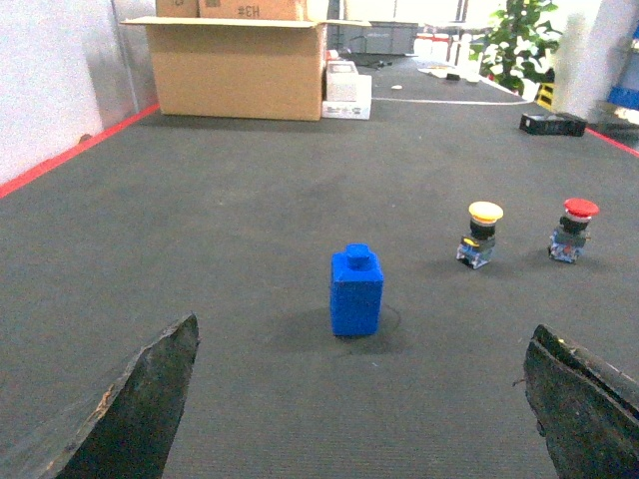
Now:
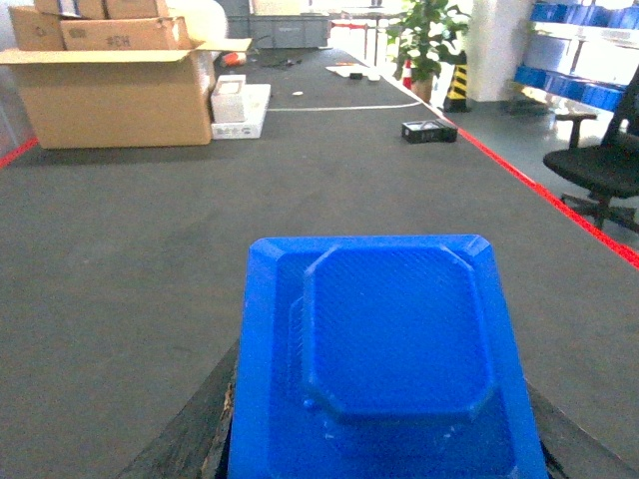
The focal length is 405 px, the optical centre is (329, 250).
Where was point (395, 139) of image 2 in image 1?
[512, 130]
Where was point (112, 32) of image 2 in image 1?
[244, 2]
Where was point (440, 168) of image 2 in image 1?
[573, 157]
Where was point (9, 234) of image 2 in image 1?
[143, 176]
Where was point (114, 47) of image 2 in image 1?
[244, 16]
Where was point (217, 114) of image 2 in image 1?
[330, 91]
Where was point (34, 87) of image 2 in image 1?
[166, 52]
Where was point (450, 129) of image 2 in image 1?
[579, 121]
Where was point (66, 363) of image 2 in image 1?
[220, 287]
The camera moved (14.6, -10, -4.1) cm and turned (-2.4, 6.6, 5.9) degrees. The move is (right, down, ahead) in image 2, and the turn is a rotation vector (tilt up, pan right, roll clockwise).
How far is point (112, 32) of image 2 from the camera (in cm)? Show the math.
In image 1: (244, 2)
Lens distortion: small
With the camera's turn undone = (244, 2) rotated by (2.4, -6.6, -5.9) degrees = (163, -18)
Parallax in x = 163 - 112 = 51 px
Pixels from centre = 163 - 329 = -166 px
Depth = (focal length × move right - pixels from centre × move ahead) / parallax = (405 × 14.6 - (-166) × (-4.1)) / 51 = (5913 - 680.6) / 51 = 5232.4 / 51 = 102.6 cm
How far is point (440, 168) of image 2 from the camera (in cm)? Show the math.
In image 1: (573, 157)
Lens distortion: small
With the camera's turn undone = (573, 157) rotated by (2.4, -6.6, -5.9) degrees = (505, 124)
Parallax in x = 505 - 440 = 65 px
Pixels from centre = 505 - 329 = 176 px
Depth = (focal length × move right - pixels from centre × move ahead) / parallax = (405 × 14.6 - 176 × (-4.1)) / 65 = (5913 - (-721.6)) / 65 = 6634.6 / 65 = 102.1 cm
